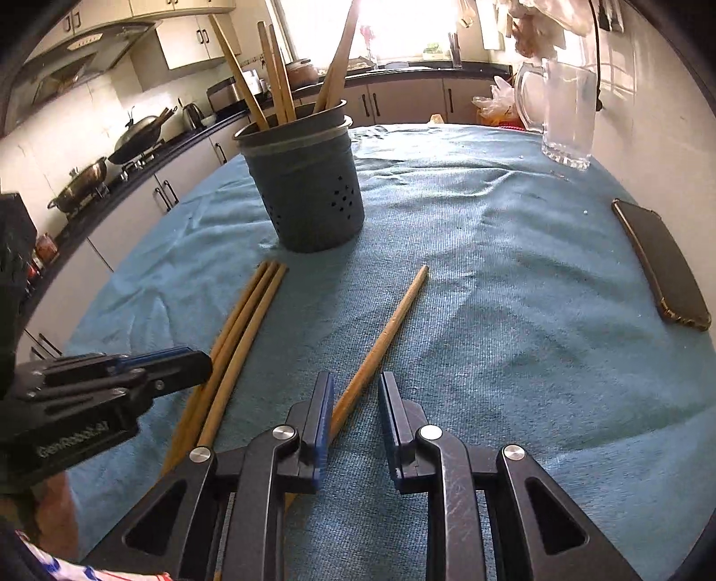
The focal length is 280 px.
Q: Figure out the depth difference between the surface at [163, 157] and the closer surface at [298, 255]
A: approx. 61.6 centimetres
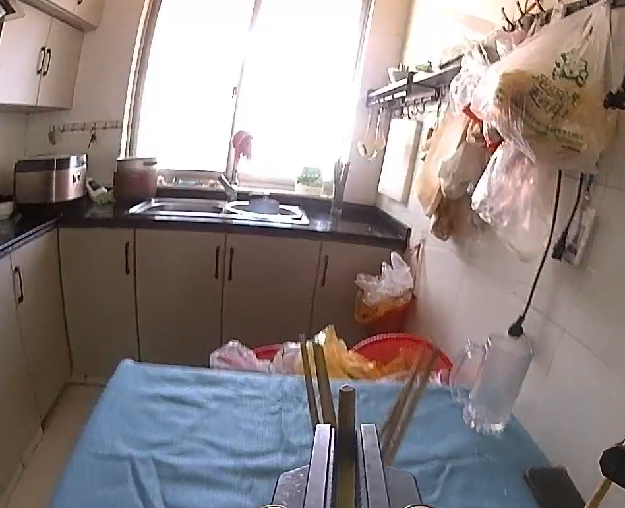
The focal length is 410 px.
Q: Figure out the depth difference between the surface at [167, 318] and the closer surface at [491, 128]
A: approx. 77.1 centimetres
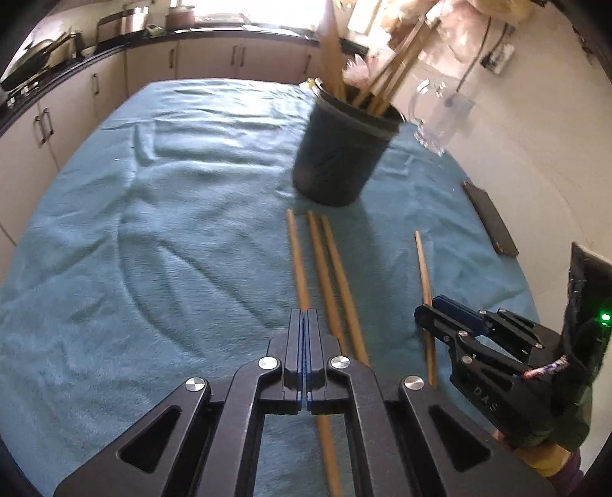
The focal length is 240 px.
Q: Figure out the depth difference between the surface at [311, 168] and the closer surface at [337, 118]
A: approx. 4.8 centimetres
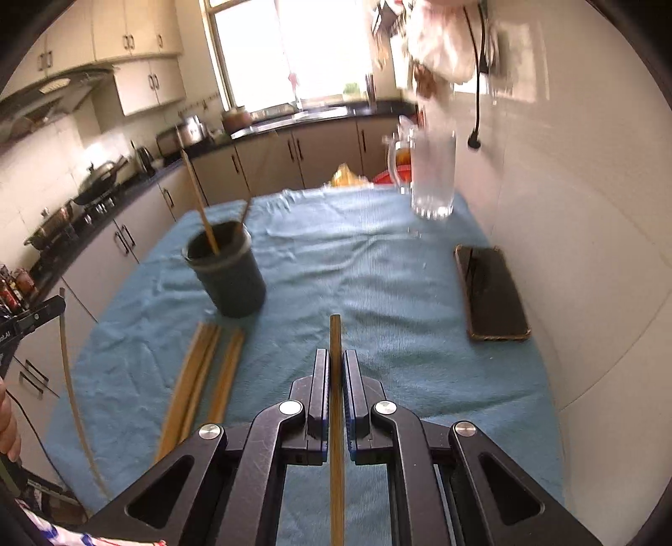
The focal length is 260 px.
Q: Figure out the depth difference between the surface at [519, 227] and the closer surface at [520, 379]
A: approx. 21.0 centimetres
